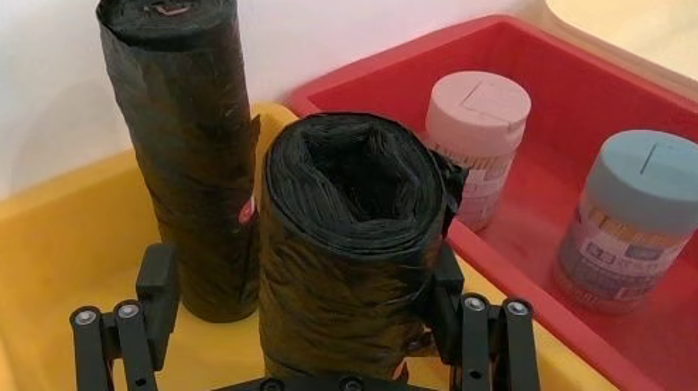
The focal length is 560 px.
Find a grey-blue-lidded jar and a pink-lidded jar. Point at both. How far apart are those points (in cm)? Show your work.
Grey-blue-lidded jar: pixel (643, 218), depth ~ 24.2 cm
Pink-lidded jar: pixel (476, 131), depth ~ 28.0 cm
Difference in the image plane ~ 7.4 cm
Depth difference = 28.0 - 24.2 = 3.8 cm
Straight-line distance = sqrt(difference in the image plane**2 + depth difference**2) = sqrt(7.4**2 + 3.8**2) = 8.3 cm
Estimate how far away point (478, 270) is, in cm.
23.1
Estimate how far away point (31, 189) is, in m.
0.255
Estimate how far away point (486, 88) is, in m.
0.296
